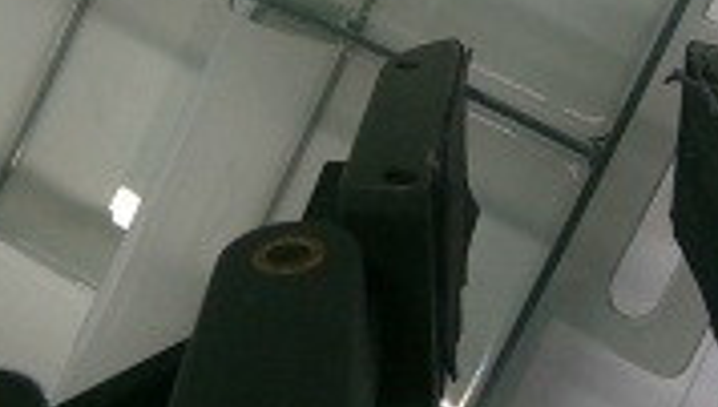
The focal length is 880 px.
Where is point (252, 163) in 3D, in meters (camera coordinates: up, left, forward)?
(0.007, 0.016, 0.138)

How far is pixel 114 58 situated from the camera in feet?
0.53

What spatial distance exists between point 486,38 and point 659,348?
0.06 m

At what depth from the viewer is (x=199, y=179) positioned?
126 mm

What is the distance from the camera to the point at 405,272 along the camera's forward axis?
0.08 m

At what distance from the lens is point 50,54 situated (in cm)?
16.4

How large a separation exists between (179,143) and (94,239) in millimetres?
57

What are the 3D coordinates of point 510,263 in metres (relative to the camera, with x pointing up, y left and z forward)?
(-0.010, -0.025, 0.144)

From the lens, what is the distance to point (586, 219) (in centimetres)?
10.2

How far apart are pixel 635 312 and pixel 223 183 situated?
0.220ft

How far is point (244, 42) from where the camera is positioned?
0.379 feet

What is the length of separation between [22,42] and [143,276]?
0.06 metres

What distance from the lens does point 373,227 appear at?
7.5 centimetres

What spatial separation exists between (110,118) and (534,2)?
7.7 cm

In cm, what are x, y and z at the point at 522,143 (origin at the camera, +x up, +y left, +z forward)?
(1.0, -2.7, 14.1)

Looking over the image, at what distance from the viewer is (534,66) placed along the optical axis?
14.0 centimetres

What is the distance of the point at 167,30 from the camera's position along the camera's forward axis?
159mm
